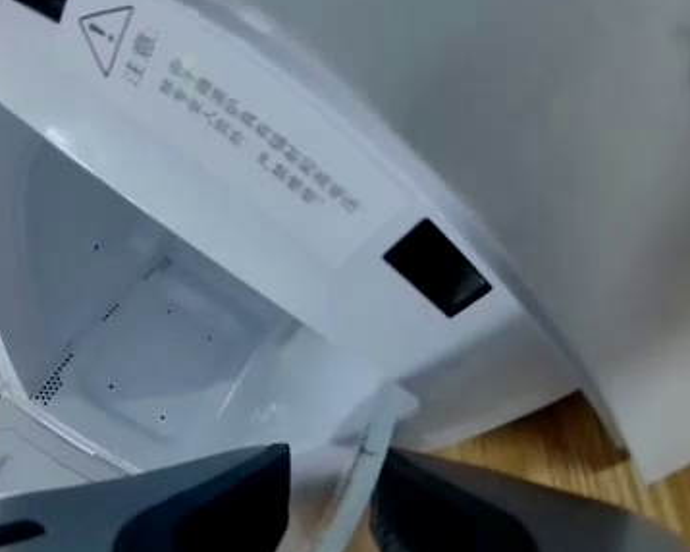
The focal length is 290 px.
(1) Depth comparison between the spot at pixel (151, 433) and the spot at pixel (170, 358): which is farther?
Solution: the spot at pixel (170, 358)
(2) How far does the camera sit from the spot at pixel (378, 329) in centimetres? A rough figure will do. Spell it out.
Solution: seven centimetres
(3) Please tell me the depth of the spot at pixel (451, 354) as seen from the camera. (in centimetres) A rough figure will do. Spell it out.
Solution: seven centimetres
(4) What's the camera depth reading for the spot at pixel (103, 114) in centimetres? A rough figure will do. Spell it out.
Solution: four centimetres
